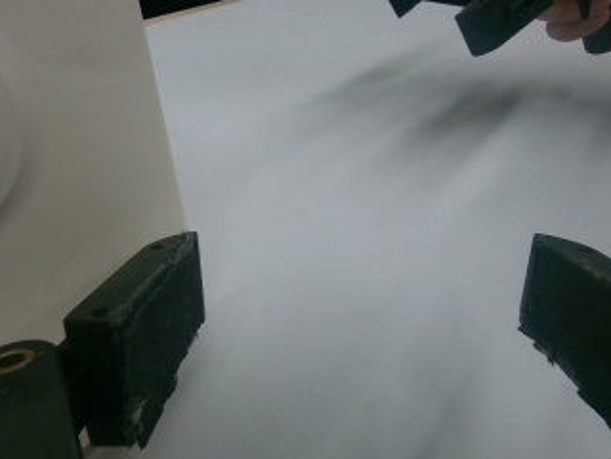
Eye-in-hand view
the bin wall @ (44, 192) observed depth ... 7.7 centimetres.
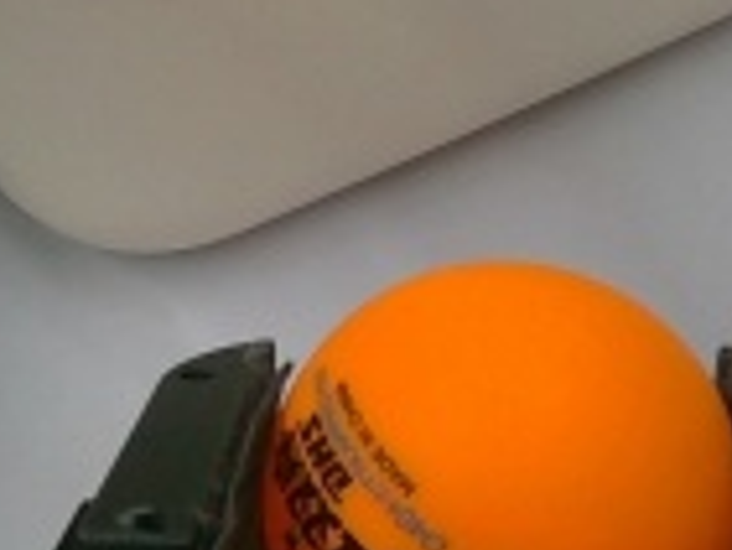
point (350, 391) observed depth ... 7.2 centimetres.
